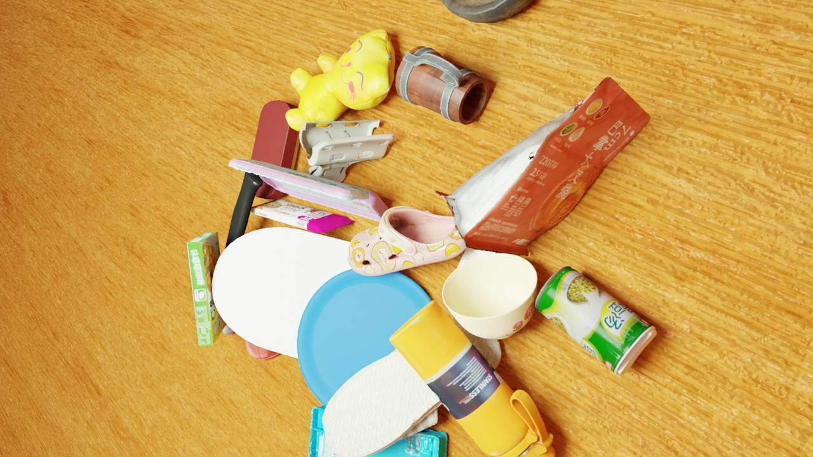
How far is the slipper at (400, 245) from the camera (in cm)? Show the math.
Opposite edges: (348, 260), (460, 234)
Physical size parallel to the image plane ≈ 16.2 cm
Apparent size = sqrt((460 - 348)^2 + (260 - 234)^2) = 115 px
Focal length ≈ 580 px
Depth = focal length * physical size / apparent size = 580 * 16.2 / 115 = 81.7 cm
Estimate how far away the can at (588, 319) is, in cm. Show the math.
Opposite edges: (546, 281), (640, 353)
Physical size parallel to the image plane ≈ 13.6 cm
Apparent size = sqrt((640 - 546)^2 + (353 - 281)^2) = 118 px
Depth = focal length * physical size / apparent size = 580 * 13.6 / 118 = 66.8 cm
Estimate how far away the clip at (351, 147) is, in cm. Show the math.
Opposite edges: (299, 140), (393, 137)
Physical size parallel to the image plane ≈ 14.6 cm
Apparent size = sqrt((393 - 299)^2 + (140 - 137)^2) = 94 px
Depth = focal length * physical size / apparent size = 580 * 14.6 / 94 = 90.1 cm
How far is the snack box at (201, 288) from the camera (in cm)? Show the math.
Opposite edges: (201, 234), (212, 344)
Physical size parallel to the image plane ≈ 18.5 cm
Apparent size = sqrt((212 - 201)^2 + (344 - 234)^2) = 111 px
Depth = focal length * physical size / apparent size = 580 * 18.5 / 111 = 96.7 cm
